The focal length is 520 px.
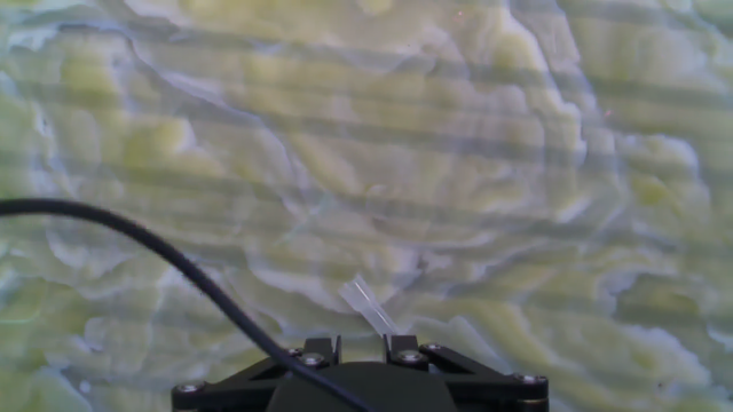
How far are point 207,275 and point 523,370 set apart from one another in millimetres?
186

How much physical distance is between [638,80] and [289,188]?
0.649 feet

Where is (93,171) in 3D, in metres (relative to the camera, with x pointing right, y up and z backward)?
(-0.156, 0.017, -0.293)

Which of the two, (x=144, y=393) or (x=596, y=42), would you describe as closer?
(x=596, y=42)

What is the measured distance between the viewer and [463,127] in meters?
0.28

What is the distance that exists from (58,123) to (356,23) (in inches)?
6.91

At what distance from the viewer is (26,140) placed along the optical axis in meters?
0.29

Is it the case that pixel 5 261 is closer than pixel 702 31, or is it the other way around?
pixel 702 31

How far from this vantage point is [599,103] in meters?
0.28

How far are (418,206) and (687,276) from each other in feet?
0.50

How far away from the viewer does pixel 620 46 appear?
0.28 metres

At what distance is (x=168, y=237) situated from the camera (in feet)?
0.96

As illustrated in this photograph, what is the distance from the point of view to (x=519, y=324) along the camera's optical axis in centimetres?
29.0

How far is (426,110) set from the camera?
284 mm

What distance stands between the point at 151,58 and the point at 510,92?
0.20 metres

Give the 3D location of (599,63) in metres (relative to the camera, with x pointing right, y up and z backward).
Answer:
(0.123, 0.074, -0.279)

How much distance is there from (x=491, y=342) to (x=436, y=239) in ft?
0.22

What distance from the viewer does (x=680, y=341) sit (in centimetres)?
28.7

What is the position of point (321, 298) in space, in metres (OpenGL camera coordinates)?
(-0.028, -0.055, -0.293)

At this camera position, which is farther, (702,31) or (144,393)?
(144,393)

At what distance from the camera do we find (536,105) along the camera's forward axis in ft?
0.92
